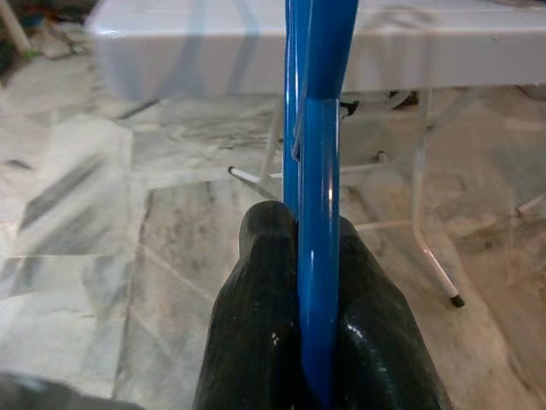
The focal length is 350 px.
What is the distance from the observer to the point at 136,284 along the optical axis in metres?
0.895

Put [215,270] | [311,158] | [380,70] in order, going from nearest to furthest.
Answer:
[311,158] < [380,70] < [215,270]

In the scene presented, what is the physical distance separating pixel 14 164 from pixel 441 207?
4.758 ft

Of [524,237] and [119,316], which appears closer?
[119,316]

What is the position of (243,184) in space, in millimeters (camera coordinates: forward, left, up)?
(1140, 103, 65)

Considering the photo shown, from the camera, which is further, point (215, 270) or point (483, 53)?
point (215, 270)

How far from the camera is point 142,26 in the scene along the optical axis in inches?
7.79

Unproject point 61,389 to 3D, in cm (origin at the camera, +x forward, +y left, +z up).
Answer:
(46.7, 29.0, -25.2)

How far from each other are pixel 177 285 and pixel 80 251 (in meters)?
0.304

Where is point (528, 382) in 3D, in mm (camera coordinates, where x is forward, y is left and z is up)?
(780, -579, -405)

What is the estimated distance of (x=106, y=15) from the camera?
0.677 feet

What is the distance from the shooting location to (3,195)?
108.9cm

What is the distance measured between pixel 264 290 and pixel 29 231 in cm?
117.7

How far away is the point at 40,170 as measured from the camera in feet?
3.830

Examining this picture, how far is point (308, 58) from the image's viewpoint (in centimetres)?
6.0

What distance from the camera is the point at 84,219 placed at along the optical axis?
3.375 feet

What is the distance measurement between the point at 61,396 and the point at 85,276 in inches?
19.80

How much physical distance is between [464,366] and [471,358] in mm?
28

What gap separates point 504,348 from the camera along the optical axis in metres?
0.822

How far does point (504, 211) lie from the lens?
1099mm

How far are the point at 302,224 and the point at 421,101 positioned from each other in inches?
31.72

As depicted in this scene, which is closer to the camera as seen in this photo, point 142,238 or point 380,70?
point 380,70

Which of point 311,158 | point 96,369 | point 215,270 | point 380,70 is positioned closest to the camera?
point 311,158
